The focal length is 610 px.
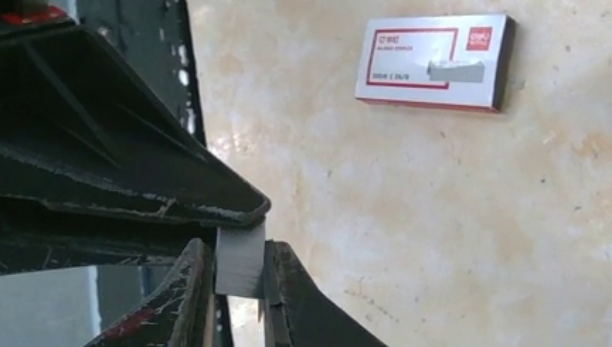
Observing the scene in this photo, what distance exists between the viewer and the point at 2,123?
154mm

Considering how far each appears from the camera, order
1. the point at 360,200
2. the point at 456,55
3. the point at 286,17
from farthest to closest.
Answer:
the point at 286,17, the point at 360,200, the point at 456,55

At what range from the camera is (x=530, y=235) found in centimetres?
25.0

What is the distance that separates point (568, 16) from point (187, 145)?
0.546ft

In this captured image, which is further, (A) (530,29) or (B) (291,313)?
(A) (530,29)

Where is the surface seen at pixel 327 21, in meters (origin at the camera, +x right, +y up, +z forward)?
(0.011, 0.081, 0.327)

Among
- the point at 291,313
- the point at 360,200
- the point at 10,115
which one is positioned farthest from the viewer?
the point at 360,200

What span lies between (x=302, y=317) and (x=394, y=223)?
0.654 feet

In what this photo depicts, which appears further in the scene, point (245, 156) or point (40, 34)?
point (245, 156)

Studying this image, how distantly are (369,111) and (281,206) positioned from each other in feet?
0.24

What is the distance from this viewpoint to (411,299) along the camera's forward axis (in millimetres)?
280

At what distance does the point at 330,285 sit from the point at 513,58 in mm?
136

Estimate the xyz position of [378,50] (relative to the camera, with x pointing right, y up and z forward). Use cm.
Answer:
(3.4, 5.8, 29.0)

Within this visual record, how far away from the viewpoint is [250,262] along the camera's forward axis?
153 millimetres

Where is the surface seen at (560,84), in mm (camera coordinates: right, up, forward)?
(100, 35, 249)

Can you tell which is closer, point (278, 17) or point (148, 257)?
point (148, 257)

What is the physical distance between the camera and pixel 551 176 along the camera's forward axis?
0.811ft

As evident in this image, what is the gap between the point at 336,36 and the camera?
1.058 ft

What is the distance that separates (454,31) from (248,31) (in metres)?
0.14

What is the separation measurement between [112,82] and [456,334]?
0.580 ft

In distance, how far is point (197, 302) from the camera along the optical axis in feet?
0.34

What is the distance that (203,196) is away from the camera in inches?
6.19

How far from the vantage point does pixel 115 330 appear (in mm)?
89
